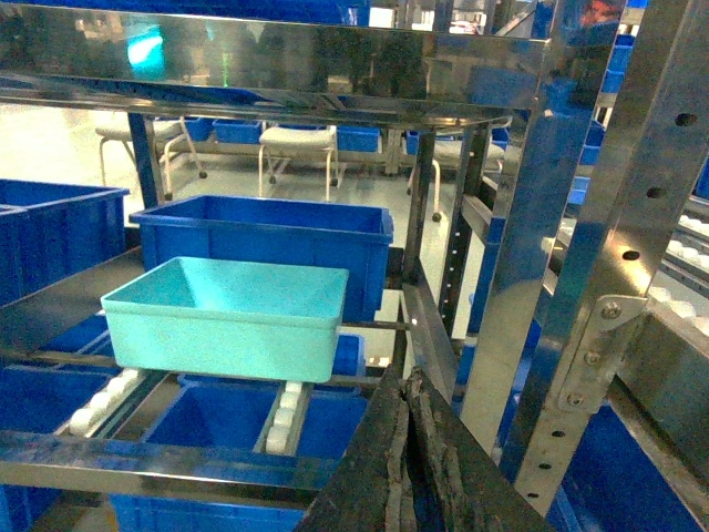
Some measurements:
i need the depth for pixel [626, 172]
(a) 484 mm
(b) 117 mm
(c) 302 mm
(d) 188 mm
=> c
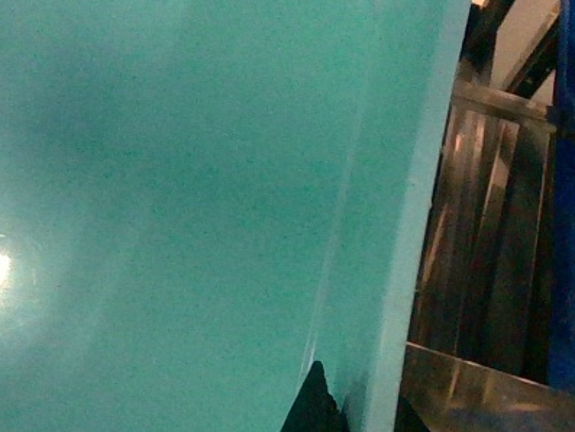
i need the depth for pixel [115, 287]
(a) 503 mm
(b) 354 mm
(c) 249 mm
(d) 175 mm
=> d
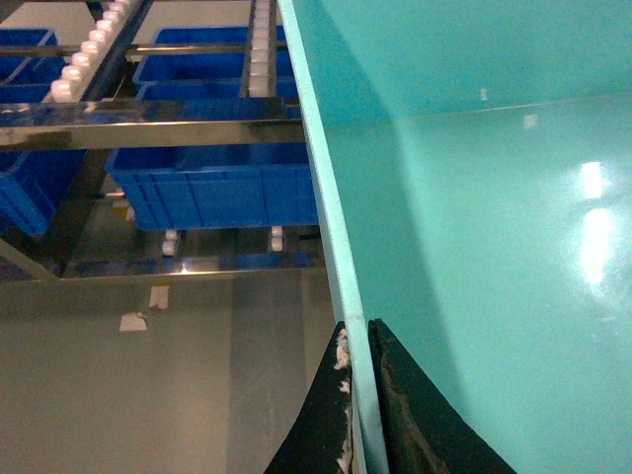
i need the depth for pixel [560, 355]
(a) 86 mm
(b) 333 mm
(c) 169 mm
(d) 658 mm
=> c
